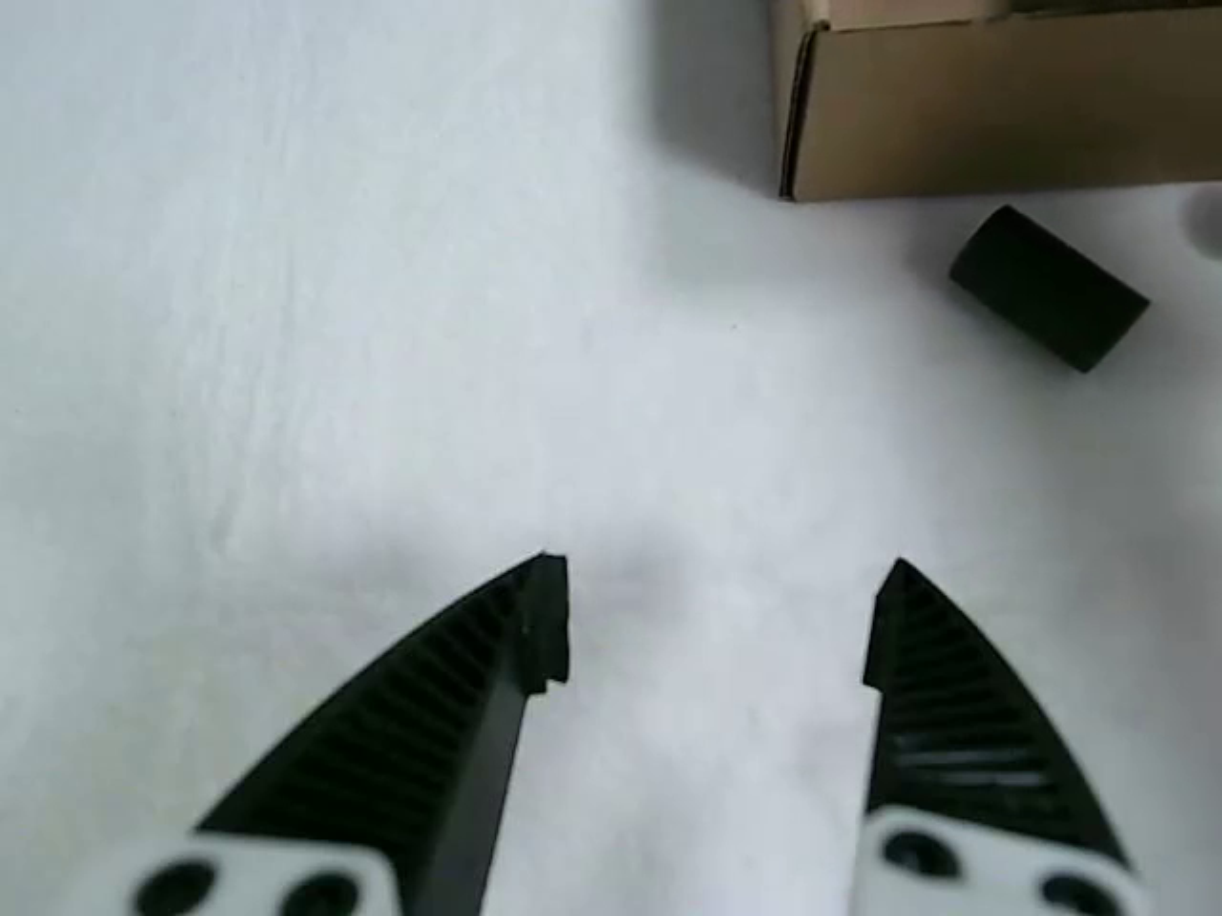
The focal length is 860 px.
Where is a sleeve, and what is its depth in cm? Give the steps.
Position in the image: (1051, 287)
Edges: (971, 238), (1120, 341)
Size in pixels = sqrt((1120 - 971)**2 + (341 - 238)**2) = 181 px
Physical size ~ 3.6 cm
Distance = focal length * physical size / size in pixels = 860 * 3.6 / 181 = 17.1 cm
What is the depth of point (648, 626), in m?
0.174
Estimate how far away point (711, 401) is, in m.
0.189
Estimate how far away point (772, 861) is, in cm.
15.8
